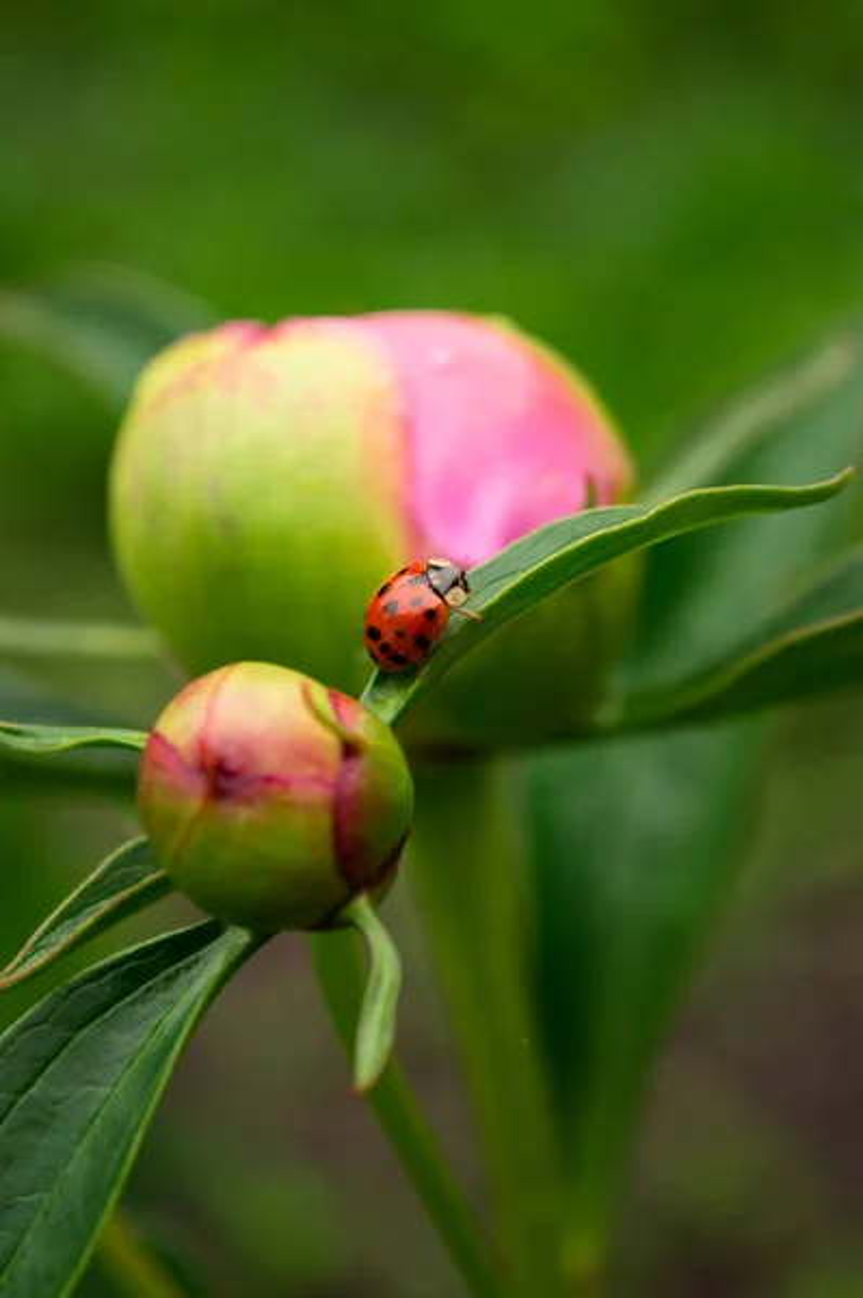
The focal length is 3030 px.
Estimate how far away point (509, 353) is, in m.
0.19
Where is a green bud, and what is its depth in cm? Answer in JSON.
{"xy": [273, 797], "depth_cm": 14.9}
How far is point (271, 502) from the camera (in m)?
0.18
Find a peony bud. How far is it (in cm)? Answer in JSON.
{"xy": [366, 502], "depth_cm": 18.3}
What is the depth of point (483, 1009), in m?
0.21
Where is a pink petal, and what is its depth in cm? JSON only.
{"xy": [492, 433], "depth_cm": 18.9}
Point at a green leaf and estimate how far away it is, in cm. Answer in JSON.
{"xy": [623, 926], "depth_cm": 23.4}
